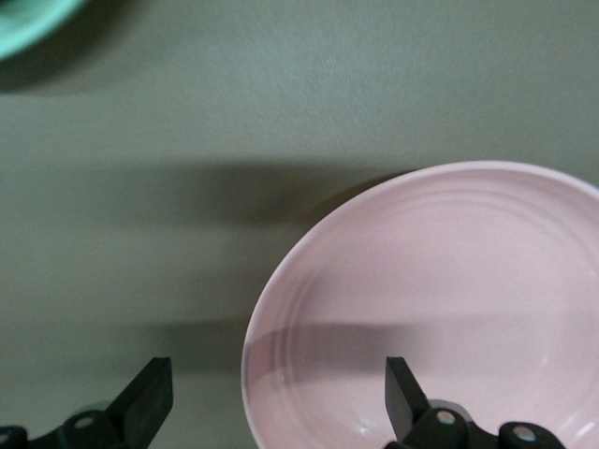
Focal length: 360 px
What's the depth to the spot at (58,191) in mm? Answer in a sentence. The depth at the spot at (58,191) is 161 millimeters.
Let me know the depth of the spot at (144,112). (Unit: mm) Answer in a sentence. Looking through the camera, the spot at (144,112) is about 153 millimeters away.
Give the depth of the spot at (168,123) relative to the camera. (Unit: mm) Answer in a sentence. The depth at the spot at (168,123) is 155 millimeters.
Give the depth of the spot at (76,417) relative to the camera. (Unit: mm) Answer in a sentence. The z-distance from the camera to the spot at (76,417) is 104 millimeters.
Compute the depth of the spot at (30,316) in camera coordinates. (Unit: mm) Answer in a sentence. In camera coordinates, the spot at (30,316) has a depth of 177 millimeters.
